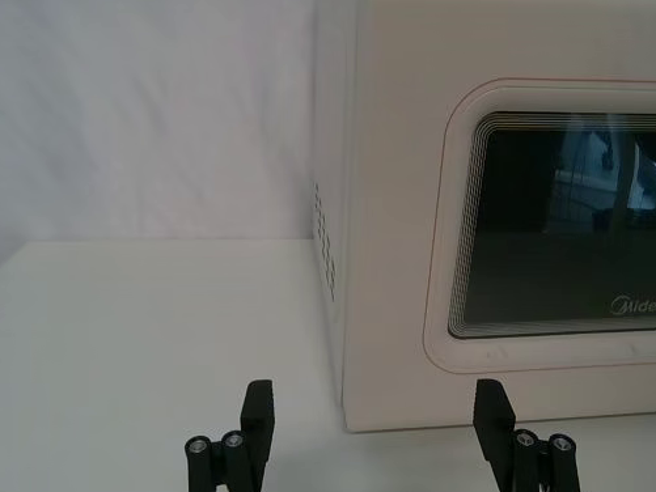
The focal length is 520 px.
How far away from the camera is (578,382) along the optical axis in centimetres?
30.0

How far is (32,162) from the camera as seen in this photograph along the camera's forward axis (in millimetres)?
522

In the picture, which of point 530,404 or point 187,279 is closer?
point 530,404

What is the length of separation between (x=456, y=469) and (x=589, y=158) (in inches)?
7.36

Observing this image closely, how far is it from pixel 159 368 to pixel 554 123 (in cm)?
30.5

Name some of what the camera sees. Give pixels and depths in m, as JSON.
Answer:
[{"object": "door", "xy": [602, 233], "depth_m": 0.264}]

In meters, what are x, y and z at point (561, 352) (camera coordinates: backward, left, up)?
(-0.289, -0.130, -0.060)

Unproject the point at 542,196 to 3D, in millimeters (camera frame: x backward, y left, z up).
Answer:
(-250, -105, 24)

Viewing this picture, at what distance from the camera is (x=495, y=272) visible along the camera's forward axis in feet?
0.869

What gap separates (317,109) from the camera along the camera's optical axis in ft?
1.524

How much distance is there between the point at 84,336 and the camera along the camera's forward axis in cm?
40.7

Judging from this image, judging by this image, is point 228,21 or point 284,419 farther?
point 228,21

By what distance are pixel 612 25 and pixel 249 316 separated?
336 millimetres

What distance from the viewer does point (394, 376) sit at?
284 mm

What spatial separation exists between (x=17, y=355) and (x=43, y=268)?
0.435 ft

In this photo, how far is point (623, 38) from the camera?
21.3 centimetres

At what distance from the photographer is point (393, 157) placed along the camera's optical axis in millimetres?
228

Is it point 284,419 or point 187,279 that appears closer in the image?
point 284,419
